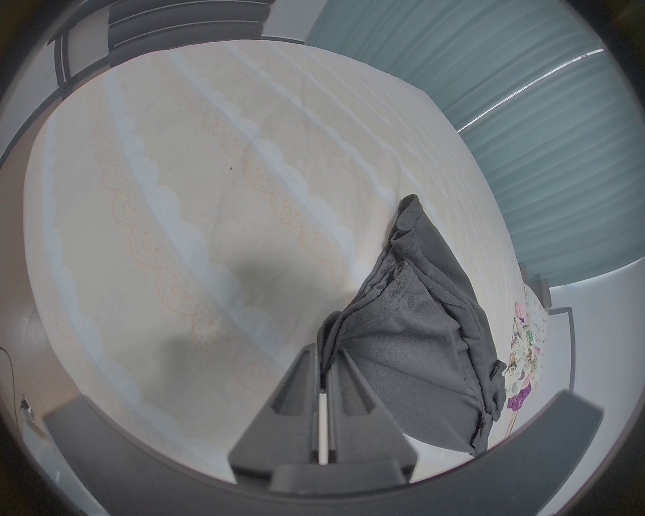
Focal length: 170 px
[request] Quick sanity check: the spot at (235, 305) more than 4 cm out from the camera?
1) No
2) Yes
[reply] 2
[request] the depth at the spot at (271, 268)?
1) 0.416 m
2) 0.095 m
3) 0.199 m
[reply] 2
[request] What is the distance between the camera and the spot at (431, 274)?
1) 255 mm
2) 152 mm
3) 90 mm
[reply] 2
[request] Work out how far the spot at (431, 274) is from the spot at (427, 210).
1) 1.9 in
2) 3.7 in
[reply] 2
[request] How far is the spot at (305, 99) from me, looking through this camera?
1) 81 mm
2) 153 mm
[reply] 2
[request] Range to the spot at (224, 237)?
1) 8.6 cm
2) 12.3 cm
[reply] 1
